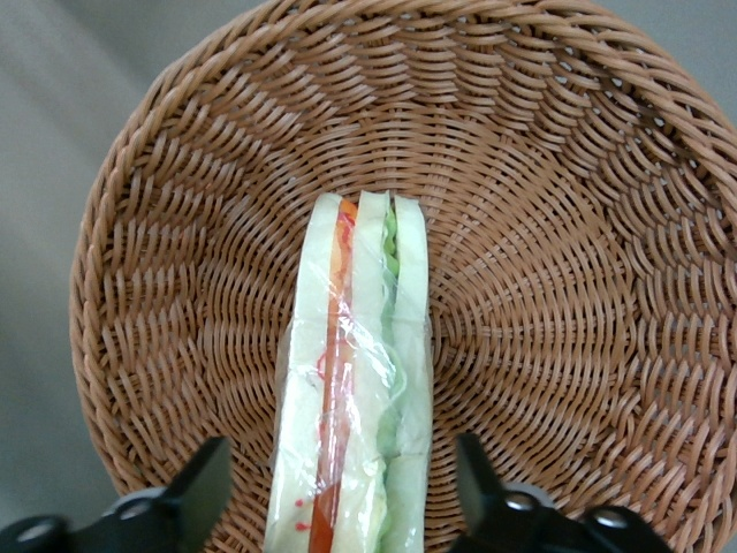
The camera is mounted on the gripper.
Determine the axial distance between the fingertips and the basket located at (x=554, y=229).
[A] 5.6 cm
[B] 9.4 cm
A
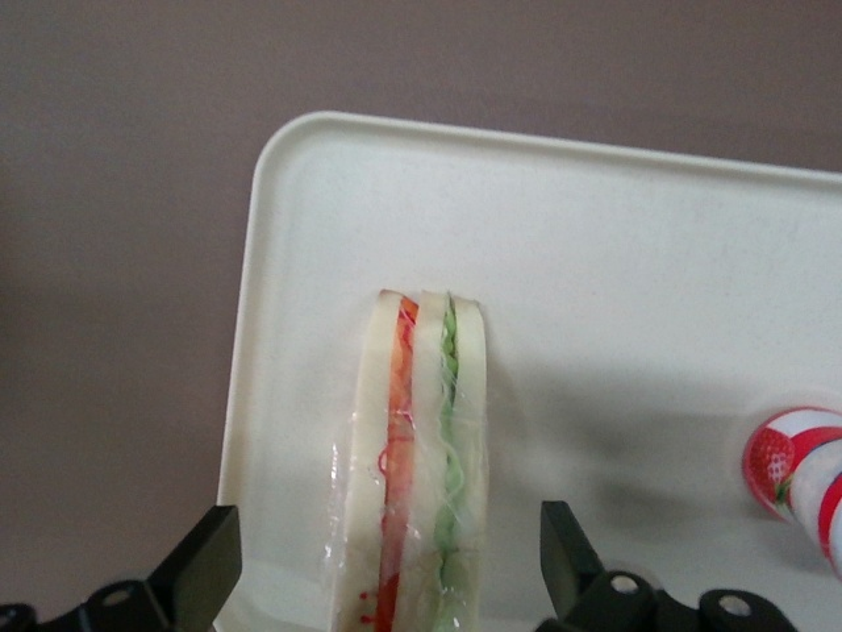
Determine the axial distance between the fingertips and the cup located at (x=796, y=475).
1.9 cm
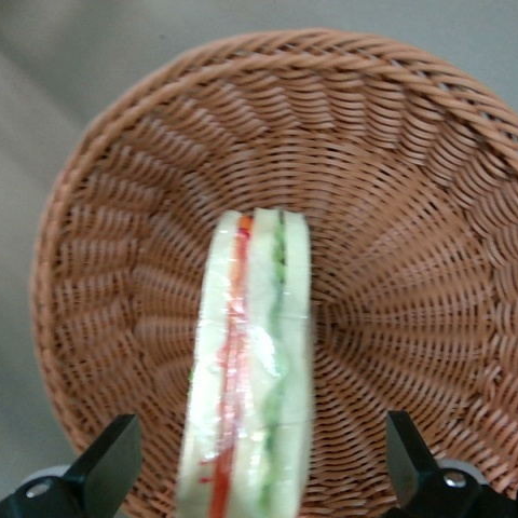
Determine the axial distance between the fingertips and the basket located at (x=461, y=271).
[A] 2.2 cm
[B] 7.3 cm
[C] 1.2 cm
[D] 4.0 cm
B
